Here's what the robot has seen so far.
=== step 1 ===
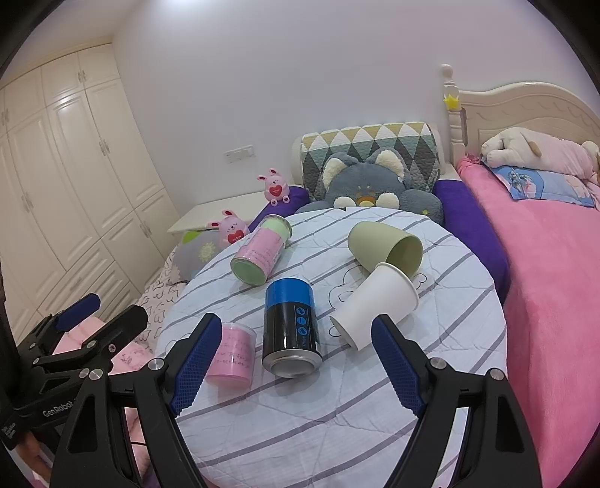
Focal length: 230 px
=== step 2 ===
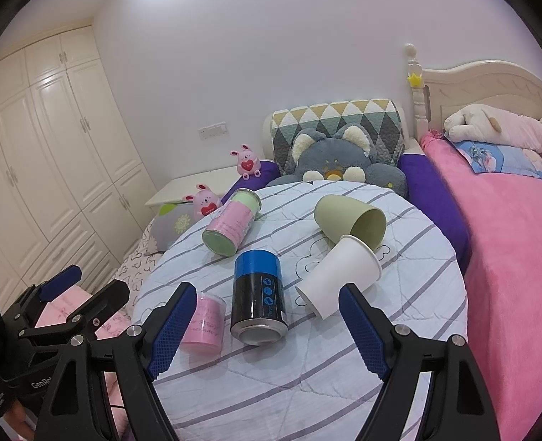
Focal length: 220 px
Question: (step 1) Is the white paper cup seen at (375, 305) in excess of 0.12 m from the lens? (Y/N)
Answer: Y.

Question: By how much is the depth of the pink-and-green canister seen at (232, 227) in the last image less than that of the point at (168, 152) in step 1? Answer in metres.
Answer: 1.213 m.

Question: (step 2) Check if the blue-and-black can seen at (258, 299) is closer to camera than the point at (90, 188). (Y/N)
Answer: Y.

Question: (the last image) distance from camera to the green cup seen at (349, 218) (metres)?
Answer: 0.282 m.

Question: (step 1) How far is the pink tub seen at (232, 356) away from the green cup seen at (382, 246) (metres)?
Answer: 0.229 m.

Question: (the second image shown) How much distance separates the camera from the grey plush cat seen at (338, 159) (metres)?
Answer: 0.895 m.

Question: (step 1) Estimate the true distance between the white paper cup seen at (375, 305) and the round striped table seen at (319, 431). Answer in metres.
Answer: 0.148 m.

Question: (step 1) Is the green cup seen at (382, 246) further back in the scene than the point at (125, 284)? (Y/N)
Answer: N.

